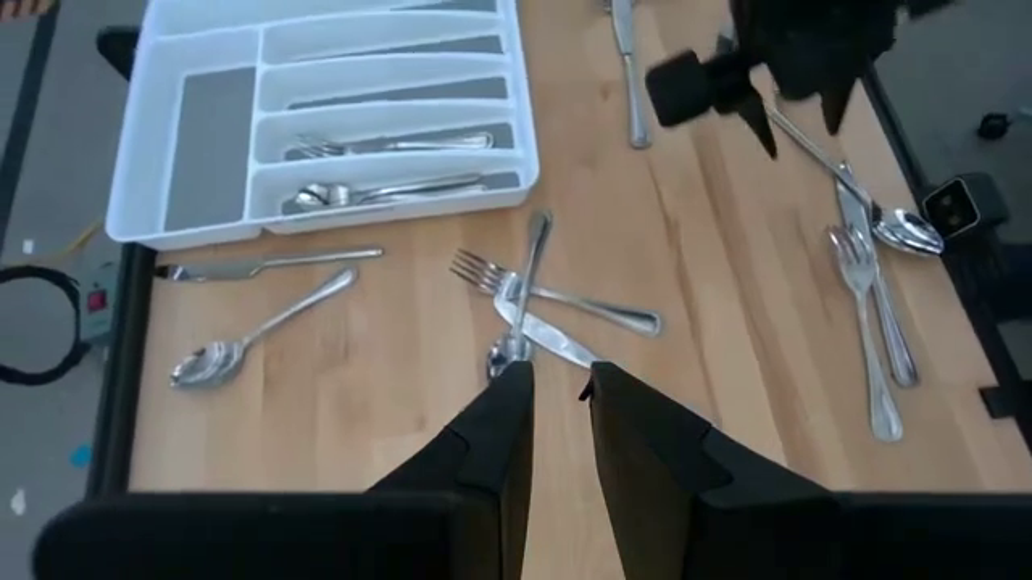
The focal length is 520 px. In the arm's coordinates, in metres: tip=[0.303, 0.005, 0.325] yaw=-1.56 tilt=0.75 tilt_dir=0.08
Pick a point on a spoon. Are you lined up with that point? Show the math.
Spoon: pixel (210, 368)
Spot straight below the gripper: (563, 482)
Gap right in the picture ≈ -0.298 m
Gap up in the picture ≈ 0.091 m
Picture right, in the arm's axes = (cos(yaw), sin(yaw)) = (cos(-1.56), sin(-1.56)) = (0.011, -1.000)
Picture up, in the arm's axes = (-sin(yaw), cos(yaw)) = (1.000, 0.011)
Move = gap right × picture right + gap up × picture up = -0.298 × (0.011, -1.000) + 0.091 × (1.000, 0.011) = (0.088, 0.299) m
New position = tip + move = (0.303, 0.005) + (0.088, 0.299) = (0.391, 0.304) m
Length of the move = √(0.088² + 0.299²) = 0.312 m
Lined up (within 0.02 m)? 0.312 ≥ 0.02, so no
